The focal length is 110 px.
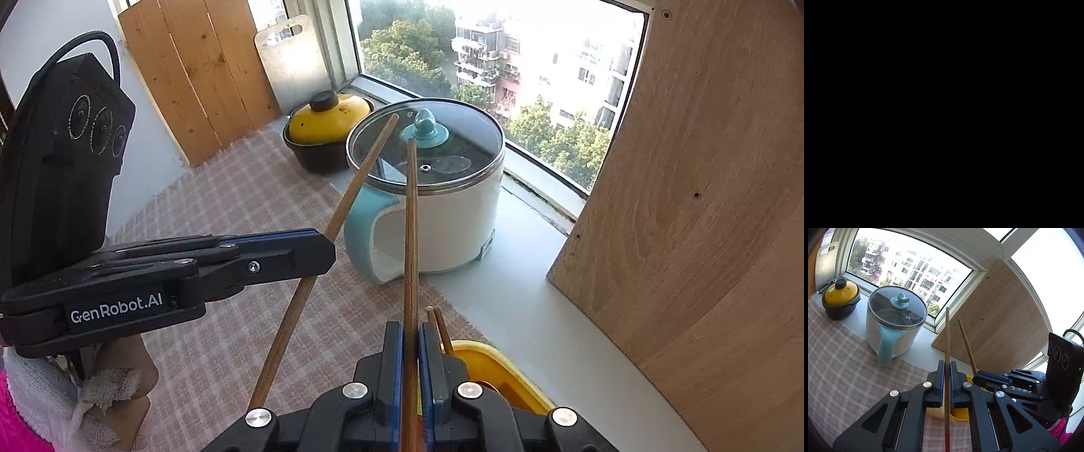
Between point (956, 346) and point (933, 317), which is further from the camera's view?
point (933, 317)

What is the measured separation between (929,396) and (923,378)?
27.4cm

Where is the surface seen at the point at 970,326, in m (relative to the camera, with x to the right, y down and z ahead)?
(0.085, -0.037, 0.373)

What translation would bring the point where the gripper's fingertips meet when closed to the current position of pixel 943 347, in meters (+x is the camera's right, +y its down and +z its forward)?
(-0.013, 0.011, 0.303)

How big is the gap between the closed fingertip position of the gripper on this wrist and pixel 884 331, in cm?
14.2

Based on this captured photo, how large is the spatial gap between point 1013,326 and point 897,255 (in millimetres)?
558

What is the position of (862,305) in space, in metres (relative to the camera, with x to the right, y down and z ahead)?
(-0.348, -0.130, 0.328)

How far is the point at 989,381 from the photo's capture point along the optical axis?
13.2cm

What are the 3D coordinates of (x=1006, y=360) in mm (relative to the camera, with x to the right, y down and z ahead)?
(312, 122, 477)

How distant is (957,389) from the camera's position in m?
0.075

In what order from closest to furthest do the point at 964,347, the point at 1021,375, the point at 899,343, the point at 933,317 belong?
1. the point at 1021,375
2. the point at 899,343
3. the point at 964,347
4. the point at 933,317

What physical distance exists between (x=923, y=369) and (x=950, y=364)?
0.256m

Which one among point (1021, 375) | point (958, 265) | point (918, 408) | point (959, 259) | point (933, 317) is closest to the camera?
point (918, 408)

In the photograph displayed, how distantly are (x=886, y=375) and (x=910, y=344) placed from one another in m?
0.119

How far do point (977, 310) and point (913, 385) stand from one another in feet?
1.027

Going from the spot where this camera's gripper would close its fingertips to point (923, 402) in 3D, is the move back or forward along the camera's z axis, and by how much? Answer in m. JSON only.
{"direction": "back", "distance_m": 0.069}

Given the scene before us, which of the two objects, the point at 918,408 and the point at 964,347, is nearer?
the point at 918,408

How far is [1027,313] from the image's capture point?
1.065 feet

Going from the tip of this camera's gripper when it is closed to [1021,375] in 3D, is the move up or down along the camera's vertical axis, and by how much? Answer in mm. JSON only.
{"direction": "down", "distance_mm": 31}

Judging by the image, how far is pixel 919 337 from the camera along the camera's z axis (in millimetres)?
421

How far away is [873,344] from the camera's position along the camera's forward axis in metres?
0.241

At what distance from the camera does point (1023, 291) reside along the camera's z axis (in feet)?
0.920

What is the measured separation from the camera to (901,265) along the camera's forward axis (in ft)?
1.129

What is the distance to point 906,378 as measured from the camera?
0.286 metres

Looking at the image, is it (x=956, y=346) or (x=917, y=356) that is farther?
(x=956, y=346)

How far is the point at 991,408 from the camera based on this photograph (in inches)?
2.47

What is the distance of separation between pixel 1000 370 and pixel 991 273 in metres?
0.489
